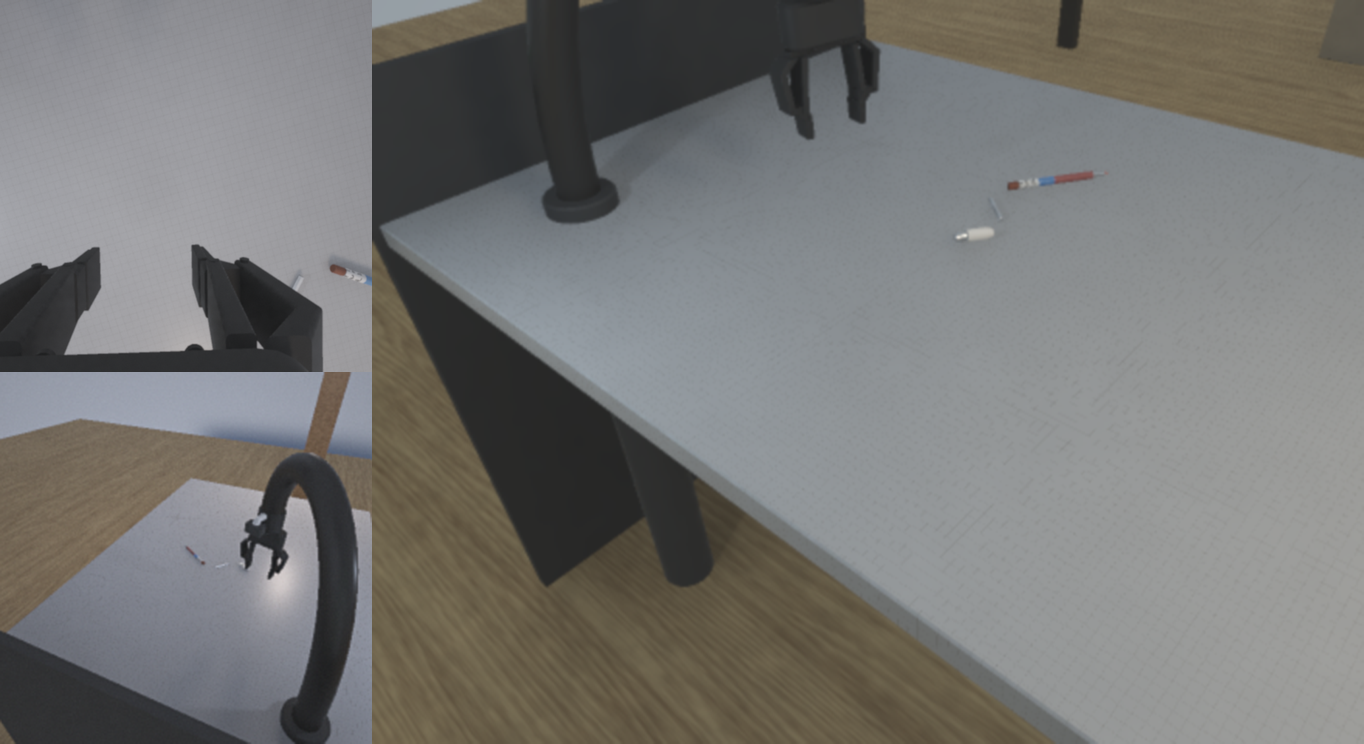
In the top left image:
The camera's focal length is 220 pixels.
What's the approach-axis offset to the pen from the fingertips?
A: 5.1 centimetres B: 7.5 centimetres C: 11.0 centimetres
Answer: C
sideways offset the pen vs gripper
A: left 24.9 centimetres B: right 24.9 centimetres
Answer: B
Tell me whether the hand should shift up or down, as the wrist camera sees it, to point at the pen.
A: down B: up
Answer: A
